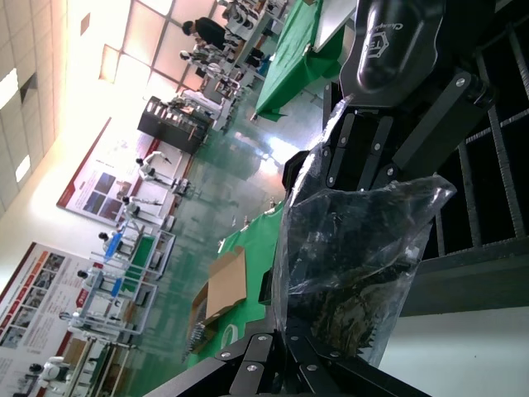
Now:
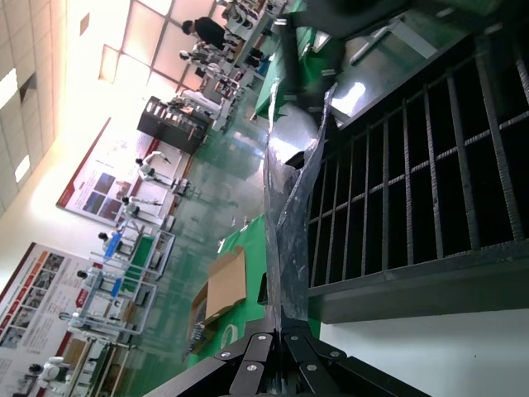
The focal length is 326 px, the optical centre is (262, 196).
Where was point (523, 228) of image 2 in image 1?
[524, 225]
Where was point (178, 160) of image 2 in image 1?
[179, 160]
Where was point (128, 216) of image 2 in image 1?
[128, 216]
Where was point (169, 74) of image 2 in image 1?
[170, 74]
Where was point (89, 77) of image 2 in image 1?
[90, 77]
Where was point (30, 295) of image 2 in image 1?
[30, 295]
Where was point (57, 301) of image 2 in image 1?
[57, 301]
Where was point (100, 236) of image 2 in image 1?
[100, 236]
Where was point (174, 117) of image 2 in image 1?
[175, 117]
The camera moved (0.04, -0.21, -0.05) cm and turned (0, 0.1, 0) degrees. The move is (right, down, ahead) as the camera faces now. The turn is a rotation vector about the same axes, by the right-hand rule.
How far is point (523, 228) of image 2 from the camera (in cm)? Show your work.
In image 1: (524, 225)
Lens distortion: small
Without the rotation = (524, 225) rotated by (0, -0.1, 0) degrees = (523, 225)
Shift in y = 225 − 228 = -3 px, too small to triangulate
Estimated depth ≈ 29.8 cm
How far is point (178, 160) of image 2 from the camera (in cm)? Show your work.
In image 1: (179, 160)
Lens distortion: small
Without the rotation = (179, 160) rotated by (0, -0.1, 0) degrees = (178, 160)
Shift in x = 178 − 178 = 0 px, too small to triangulate
Estimated depth ≈ 801.3 cm
